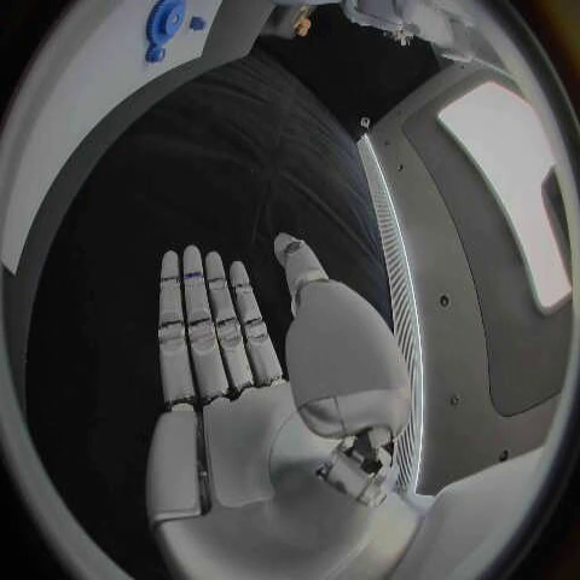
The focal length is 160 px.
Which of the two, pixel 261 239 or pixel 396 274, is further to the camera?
pixel 396 274

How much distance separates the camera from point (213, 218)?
59.2 cm

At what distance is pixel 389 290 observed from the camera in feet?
4.558

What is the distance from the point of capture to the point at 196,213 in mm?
555

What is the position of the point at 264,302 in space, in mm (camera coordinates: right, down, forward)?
(-87, 43, 629)

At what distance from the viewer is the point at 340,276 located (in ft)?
3.152

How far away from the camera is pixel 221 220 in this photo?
2.001 ft

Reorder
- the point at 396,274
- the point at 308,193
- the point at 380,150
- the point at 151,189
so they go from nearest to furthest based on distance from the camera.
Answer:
the point at 151,189 < the point at 308,193 < the point at 396,274 < the point at 380,150

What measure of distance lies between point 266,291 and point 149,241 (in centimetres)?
46.8

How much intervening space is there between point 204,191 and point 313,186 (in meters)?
0.747

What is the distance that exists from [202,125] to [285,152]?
563mm

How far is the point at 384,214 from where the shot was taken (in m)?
1.639

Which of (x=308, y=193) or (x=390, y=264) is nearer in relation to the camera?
(x=308, y=193)

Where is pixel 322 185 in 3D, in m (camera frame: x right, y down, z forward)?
(0.271, -0.630, 1.129)

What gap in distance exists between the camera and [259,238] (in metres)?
0.690

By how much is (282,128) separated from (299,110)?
630mm

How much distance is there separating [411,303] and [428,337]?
282mm

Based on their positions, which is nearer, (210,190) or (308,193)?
(210,190)

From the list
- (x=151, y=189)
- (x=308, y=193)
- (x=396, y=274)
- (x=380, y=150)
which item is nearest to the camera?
(x=151, y=189)

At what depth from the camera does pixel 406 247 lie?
132.6cm

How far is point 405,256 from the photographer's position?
131.3 cm

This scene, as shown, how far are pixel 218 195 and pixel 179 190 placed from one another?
0.546 ft

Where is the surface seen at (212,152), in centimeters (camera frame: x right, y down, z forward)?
(-36.7, -53.9, 65.1)
